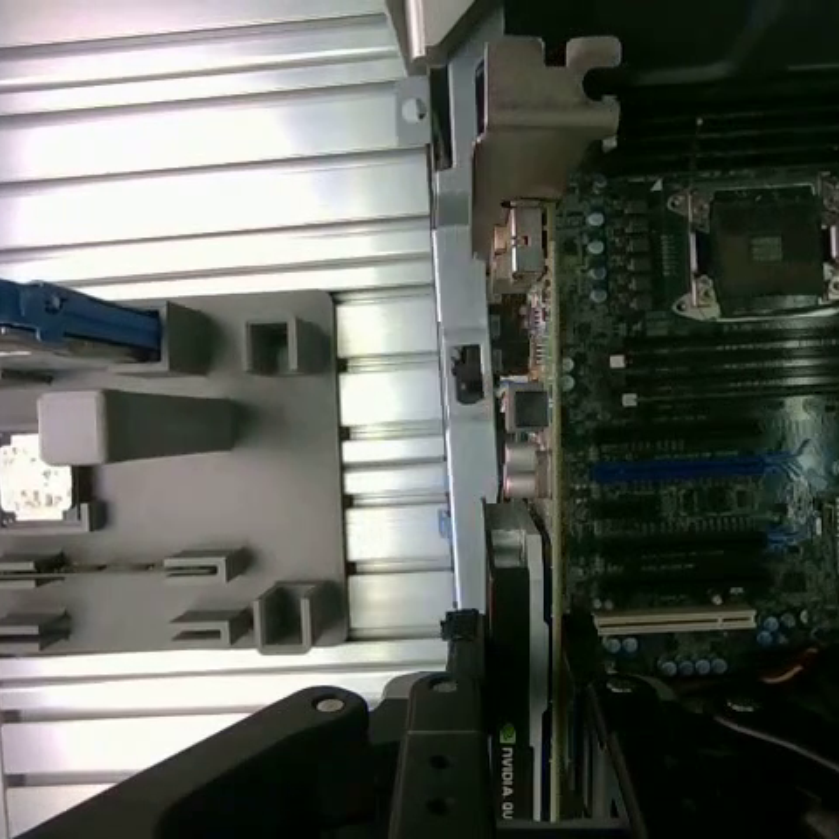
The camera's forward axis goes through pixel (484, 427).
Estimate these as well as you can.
Where would the square processor chip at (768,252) be in the camera's coordinate system (x forward, y right, z down)? Give x, y, z in centimetres. (36.9, 15.3, -9.5)
